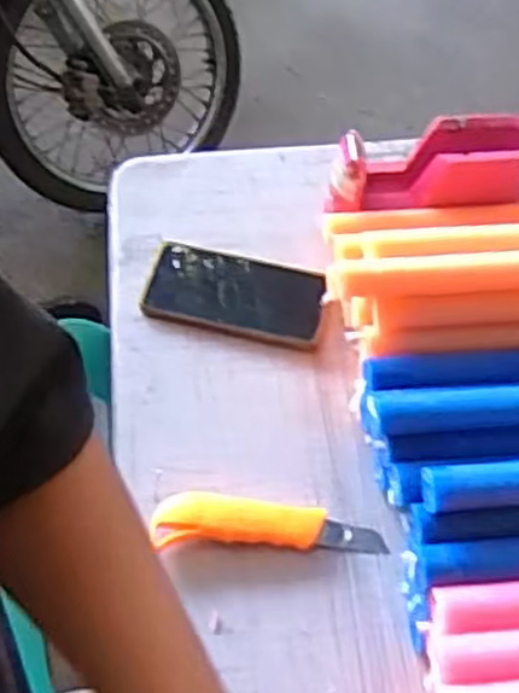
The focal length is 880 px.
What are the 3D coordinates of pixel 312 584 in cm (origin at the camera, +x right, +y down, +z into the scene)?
(3.8, 17.2, 67.9)

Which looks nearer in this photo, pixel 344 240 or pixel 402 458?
pixel 402 458

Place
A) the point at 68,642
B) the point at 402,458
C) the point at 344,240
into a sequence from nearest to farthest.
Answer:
the point at 68,642 < the point at 402,458 < the point at 344,240

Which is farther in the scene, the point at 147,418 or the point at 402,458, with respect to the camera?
the point at 147,418

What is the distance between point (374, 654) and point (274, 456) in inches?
6.19

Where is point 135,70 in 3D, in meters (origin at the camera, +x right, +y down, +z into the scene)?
(-0.222, -0.497, 1.522)

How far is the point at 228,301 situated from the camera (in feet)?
2.58

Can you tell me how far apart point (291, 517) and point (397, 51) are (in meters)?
1.53

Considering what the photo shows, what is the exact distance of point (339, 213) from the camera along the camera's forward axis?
791 mm

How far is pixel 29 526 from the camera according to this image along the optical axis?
1.233 ft

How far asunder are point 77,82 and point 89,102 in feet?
0.12

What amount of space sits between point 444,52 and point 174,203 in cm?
131.7

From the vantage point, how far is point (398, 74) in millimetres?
1926

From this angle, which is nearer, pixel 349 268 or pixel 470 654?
pixel 470 654

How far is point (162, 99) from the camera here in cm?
156.7

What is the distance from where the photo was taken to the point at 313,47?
1941mm

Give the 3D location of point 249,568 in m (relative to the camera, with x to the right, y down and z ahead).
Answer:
(-0.008, 0.161, 0.680)

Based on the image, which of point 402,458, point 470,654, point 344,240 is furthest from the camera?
point 344,240

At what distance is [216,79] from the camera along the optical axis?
1648 millimetres

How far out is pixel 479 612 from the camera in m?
0.60

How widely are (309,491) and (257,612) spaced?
0.10 meters

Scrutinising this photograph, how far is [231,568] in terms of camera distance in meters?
0.68

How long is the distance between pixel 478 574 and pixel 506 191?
34.3 cm
